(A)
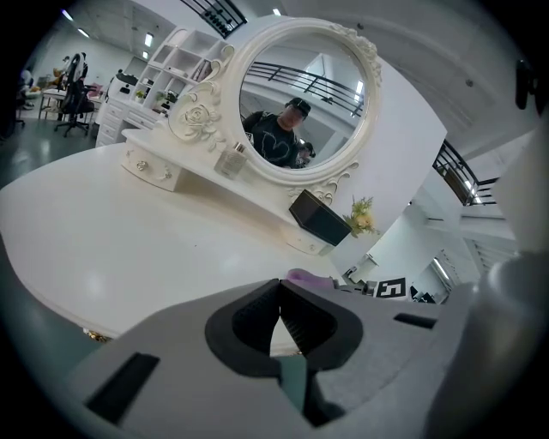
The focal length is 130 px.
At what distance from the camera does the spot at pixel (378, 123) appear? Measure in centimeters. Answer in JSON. {"value_cm": 39.0}
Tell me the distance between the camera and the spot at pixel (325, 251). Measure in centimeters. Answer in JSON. {"value_cm": 55.6}
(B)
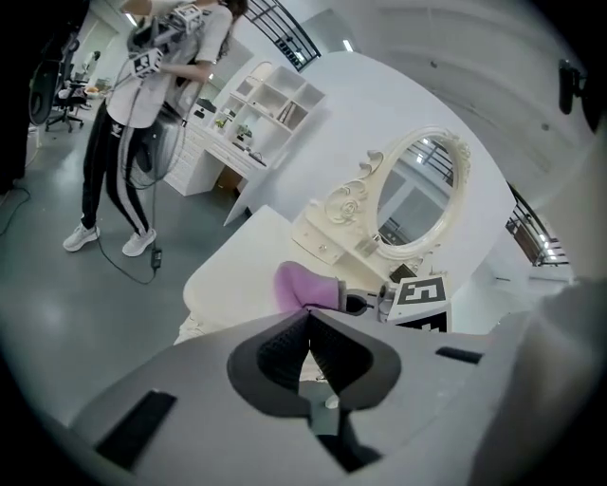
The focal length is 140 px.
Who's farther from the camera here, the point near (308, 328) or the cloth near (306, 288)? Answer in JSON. {"value": "cloth"}
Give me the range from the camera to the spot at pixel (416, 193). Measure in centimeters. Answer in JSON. {"value_cm": 260.9}
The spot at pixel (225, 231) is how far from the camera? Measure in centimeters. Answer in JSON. {"value_cm": 144.9}
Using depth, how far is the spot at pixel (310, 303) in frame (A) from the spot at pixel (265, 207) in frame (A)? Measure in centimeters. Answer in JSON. {"value_cm": 30.0}
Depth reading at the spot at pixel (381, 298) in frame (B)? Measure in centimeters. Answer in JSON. {"value_cm": 17.8}
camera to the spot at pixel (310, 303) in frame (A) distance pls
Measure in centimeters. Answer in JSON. {"value_cm": 6.8}
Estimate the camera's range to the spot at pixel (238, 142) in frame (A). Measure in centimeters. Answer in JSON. {"value_cm": 30.3}
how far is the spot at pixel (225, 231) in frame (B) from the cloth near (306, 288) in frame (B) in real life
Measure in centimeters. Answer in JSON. {"value_cm": 152.7}
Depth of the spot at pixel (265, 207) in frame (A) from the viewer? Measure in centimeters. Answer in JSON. {"value_cm": 35.4}
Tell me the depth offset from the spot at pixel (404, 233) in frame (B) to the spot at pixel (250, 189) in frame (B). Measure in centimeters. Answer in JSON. {"value_cm": -132.5}
